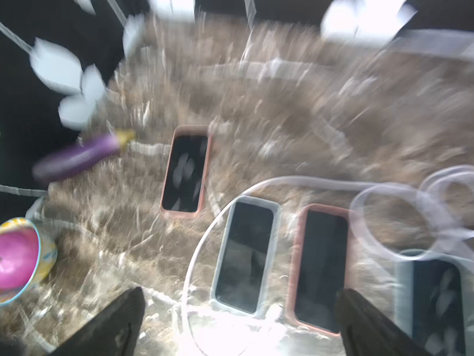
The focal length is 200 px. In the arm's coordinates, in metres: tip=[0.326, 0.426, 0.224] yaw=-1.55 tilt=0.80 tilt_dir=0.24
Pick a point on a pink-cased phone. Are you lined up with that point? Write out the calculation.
Pink-cased phone: at (184, 130)
Spot straight below the gripper: (270, 266)
Gap right in the picture ≈ -0.151 m
Gap up in the picture ≈ 0.224 m
Picture right, in the arm's axes = (cos(yaw), sin(yaw)) = (cos(-1.55), sin(-1.55)) = (0.021, -1.000)
Picture up, in the arm's axes = (-sin(yaw), cos(yaw)) = (1.000, 0.021)
Move = gap right × picture right + gap up × picture up = -0.151 × (0.021, -1.000) + 0.224 × (1.000, 0.021) = (0.221, 0.156) m
Goal = tip + move = (0.326, 0.426) + (0.221, 0.156) = (0.547, 0.582) m
Distance to move = √(0.221² + 0.156²) = 0.271 m
Lined up (within 0.02 m)? 0.271 ≥ 0.02, so no
